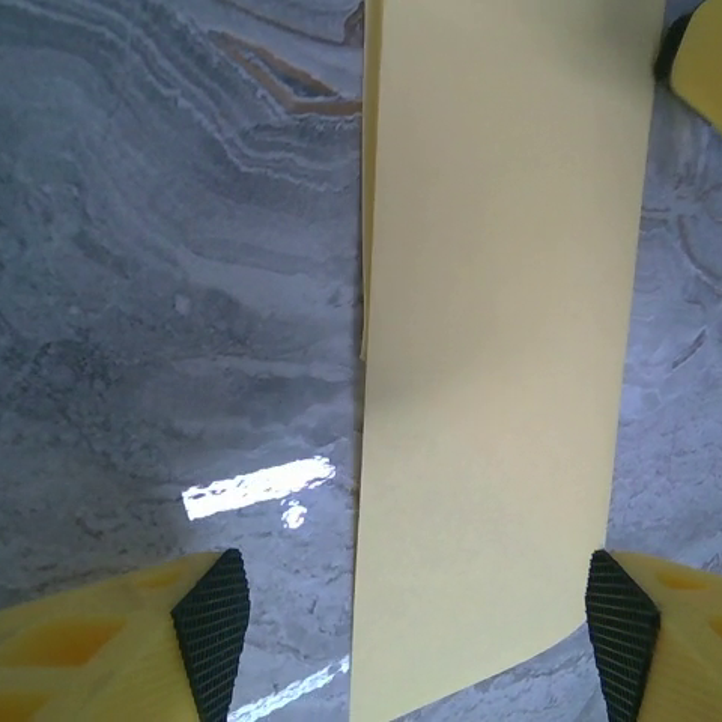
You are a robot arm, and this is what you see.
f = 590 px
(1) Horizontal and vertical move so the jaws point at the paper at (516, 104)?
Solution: 2.1 centimetres to the right, 6.7 centimetres up
